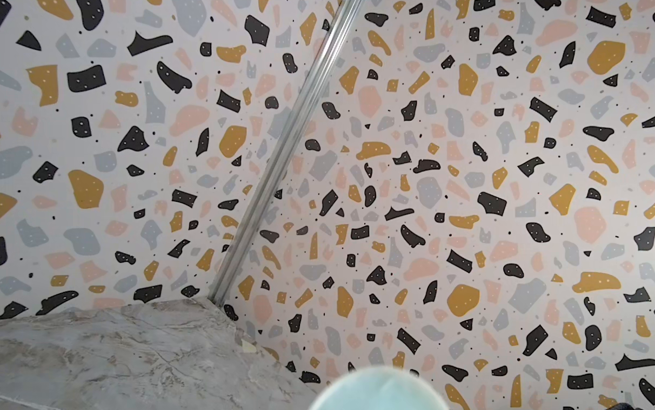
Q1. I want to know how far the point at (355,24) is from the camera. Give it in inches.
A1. 32.7

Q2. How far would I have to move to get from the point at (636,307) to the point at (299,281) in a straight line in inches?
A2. 25.9

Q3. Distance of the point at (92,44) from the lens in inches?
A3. 21.0

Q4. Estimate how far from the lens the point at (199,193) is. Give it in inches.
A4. 29.7

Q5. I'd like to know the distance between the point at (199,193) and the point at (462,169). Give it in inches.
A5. 20.2

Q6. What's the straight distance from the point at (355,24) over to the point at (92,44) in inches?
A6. 19.3

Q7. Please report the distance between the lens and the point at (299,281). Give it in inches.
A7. 32.3

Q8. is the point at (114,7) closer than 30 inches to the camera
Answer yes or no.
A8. Yes

